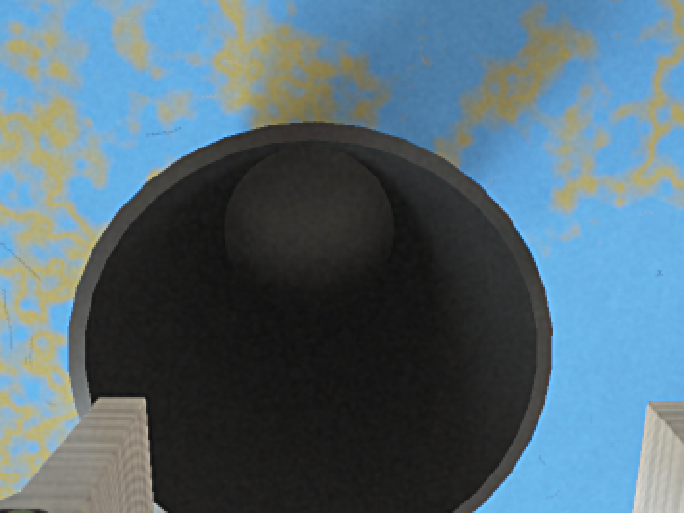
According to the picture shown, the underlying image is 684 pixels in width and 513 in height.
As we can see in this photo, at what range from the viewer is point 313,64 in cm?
22.7

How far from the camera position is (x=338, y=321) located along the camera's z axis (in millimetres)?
236

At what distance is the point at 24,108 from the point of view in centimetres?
22.6

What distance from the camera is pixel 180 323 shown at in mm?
183

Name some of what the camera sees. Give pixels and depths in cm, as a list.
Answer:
- cup [316,344]: 22.4 cm

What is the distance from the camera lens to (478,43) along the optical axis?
0.228m

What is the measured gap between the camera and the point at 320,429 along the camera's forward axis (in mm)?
183

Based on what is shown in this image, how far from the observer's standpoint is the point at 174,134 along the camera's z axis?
230mm

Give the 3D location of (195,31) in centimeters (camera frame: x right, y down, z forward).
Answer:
(-4.6, -7.1, 22.2)

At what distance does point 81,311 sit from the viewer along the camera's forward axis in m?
0.127

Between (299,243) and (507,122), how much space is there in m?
0.080

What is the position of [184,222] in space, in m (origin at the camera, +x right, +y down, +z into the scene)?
(-0.040, -0.008, 0.176)
